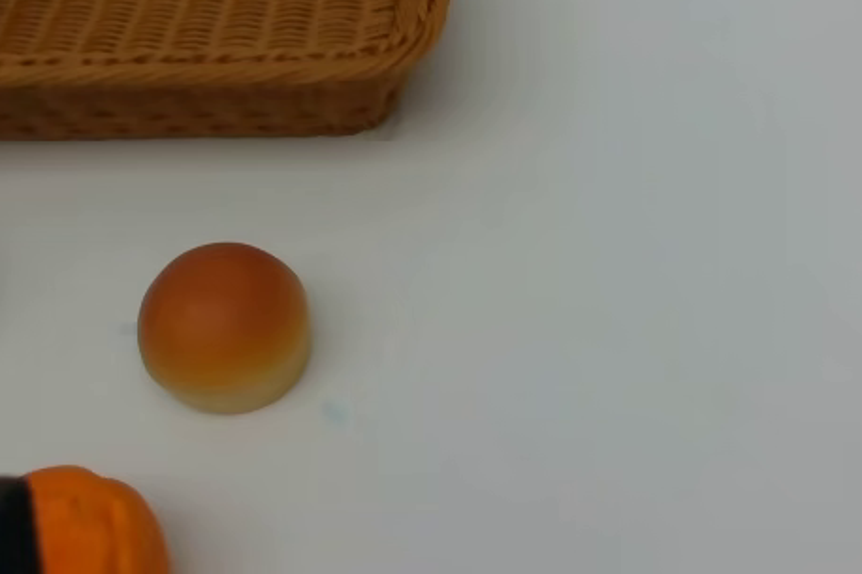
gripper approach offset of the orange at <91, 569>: 7.2 in
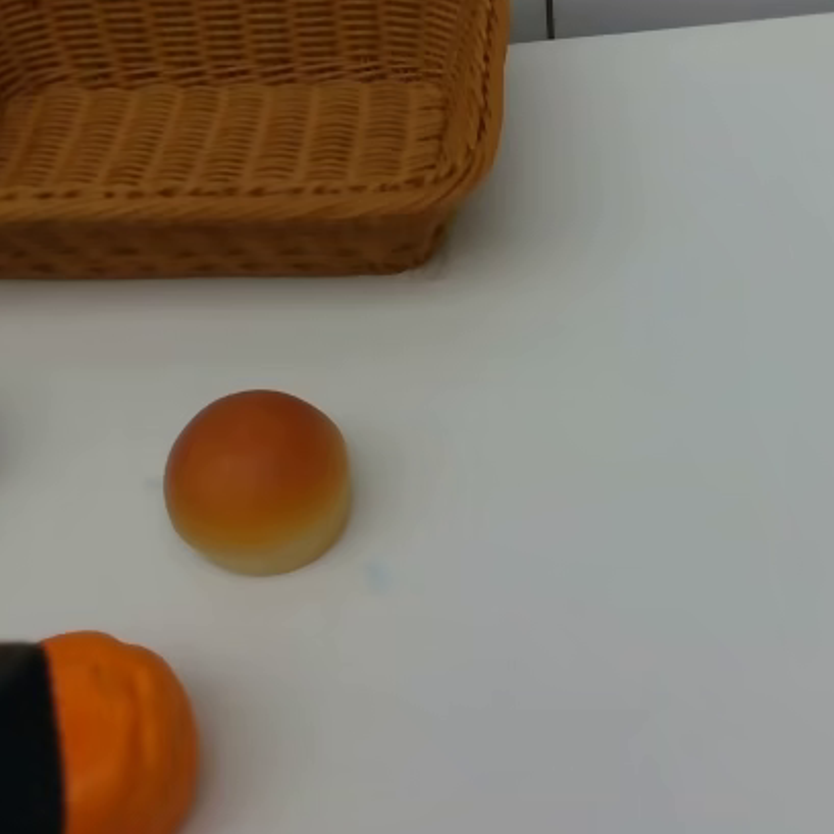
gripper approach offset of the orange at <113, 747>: 7.2 in
